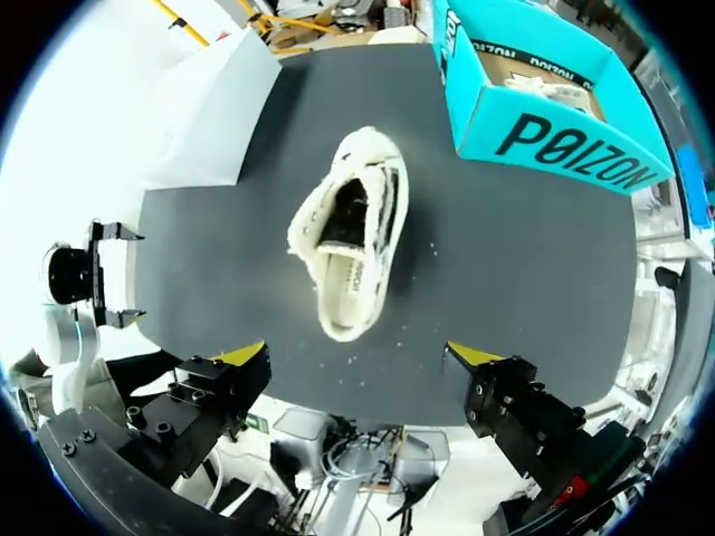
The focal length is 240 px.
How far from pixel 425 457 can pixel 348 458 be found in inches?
14.25

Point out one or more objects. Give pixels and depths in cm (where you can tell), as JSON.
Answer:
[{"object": "white box", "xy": [213, 111], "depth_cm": 25.4}, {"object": "shoe", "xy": [352, 240], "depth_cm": 24.2}, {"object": "teal shoebox", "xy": [547, 101]}]

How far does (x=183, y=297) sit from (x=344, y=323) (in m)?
0.359

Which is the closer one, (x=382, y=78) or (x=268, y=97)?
(x=382, y=78)

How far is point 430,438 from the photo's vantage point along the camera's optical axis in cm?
82.8

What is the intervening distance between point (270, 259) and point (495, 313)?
33.0cm

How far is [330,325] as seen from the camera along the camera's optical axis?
0.270 metres

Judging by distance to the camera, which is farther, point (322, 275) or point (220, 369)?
point (322, 275)

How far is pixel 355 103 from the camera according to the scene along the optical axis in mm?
320

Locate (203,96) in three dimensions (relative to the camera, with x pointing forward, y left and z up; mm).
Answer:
(226, 229, 250)

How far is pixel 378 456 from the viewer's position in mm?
755

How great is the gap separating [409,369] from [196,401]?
288 mm

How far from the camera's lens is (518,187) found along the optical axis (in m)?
0.267

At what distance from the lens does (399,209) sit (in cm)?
27.6

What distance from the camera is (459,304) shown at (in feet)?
0.934

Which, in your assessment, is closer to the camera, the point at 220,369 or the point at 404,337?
the point at 220,369

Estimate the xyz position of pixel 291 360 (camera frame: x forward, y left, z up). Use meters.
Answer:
(0.330, 0.102, -0.145)

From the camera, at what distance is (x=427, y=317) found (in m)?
0.293
